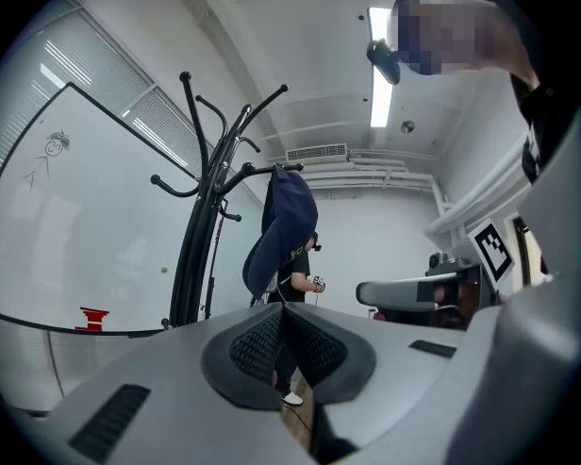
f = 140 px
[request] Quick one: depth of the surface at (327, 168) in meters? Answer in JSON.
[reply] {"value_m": 2.06}
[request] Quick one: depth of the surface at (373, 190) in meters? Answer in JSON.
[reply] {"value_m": 2.29}
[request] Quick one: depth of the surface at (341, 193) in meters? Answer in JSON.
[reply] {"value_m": 2.44}
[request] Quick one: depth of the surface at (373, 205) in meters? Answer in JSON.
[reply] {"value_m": 2.21}
